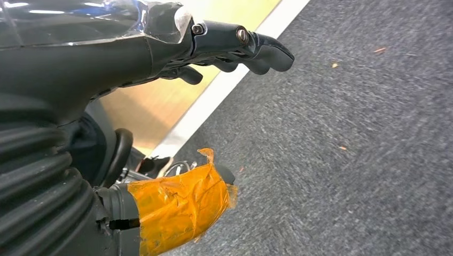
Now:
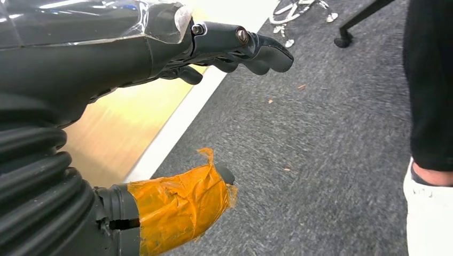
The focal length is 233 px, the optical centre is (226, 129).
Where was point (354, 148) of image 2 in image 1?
[441, 138]
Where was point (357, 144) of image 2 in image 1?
[445, 133]
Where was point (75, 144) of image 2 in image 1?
[128, 92]
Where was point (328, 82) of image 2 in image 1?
[419, 47]
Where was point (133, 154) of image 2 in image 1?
[180, 108]
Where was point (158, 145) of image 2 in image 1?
[205, 101]
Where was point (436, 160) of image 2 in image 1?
out of view
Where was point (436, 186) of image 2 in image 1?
out of view
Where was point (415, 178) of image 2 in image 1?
out of view
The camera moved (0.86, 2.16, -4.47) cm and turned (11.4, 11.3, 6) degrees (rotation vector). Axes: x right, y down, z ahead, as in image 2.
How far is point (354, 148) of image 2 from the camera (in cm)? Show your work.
In image 1: (441, 138)
Lens distortion: small
Without the rotation = (441, 138) rotated by (-11.4, -11.3, -6) degrees = (373, 163)
Disparity in x = 373 - 354 = 19 px
Pixels from centre = 373 - 226 = 147 px
Depth = (focal length × move right - pixels from centre × move ahead) / disparity = (233 × 0.86 - 147 × (-4.47)) / 19 = (200.38 - (-657.09)) / 19 = 857.47 / 19 = 45.1 cm
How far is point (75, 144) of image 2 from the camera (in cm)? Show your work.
In image 1: (128, 92)
Lens distortion: small
Without the rotation = (128, 92) rotated by (-11.4, -11.3, -6) degrees = (68, 151)
Disparity in x = 68 - 75 = -7 px, too small to triangulate
Depth by eye ≈ 77.8 cm
